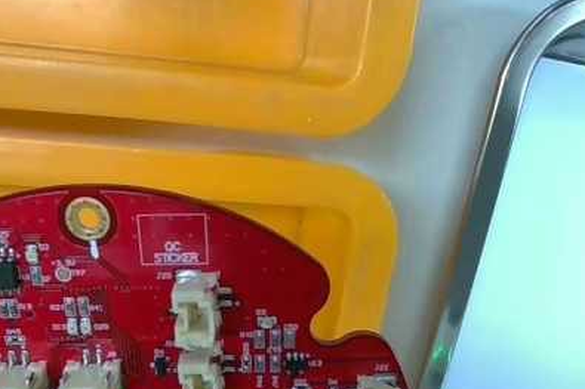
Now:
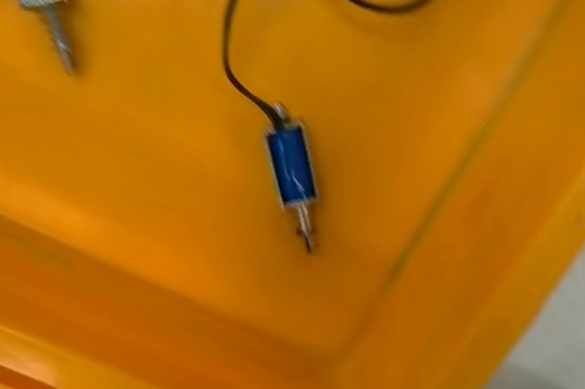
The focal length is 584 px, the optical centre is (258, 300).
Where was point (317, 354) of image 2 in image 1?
[274, 67]
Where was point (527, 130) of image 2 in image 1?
out of view
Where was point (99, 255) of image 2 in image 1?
[10, 37]
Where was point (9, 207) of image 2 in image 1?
out of view
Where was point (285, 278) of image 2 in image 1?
out of view
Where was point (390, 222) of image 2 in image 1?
out of view
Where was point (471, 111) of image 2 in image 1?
out of view
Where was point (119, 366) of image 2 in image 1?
[44, 57]
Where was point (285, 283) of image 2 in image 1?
out of view
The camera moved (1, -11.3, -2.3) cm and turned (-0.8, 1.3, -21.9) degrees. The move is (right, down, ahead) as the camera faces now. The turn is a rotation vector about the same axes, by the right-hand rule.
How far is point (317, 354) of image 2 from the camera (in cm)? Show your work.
In image 1: (274, 67)
Lens distortion: small
With the camera's turn undone = (274, 67) rotated by (0.8, -1.3, 21.9) degrees = (349, 79)
Disparity in y = 79 - 354 = -275 px
Pixels from centre = 79 - 300 = -221 px
Depth = (focal length · move down - pixels from centre · move ahead) / disparity = (584 · (-11.3) - (-221) · (-2.3)) / (-275) = (-6599.2 - 508.3) / (-275) = -7107.5 / (-275) = 25.8 cm
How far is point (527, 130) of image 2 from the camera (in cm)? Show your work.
In image 1: out of view, so can't triangulate
Estimated depth ≈ 19.7 cm
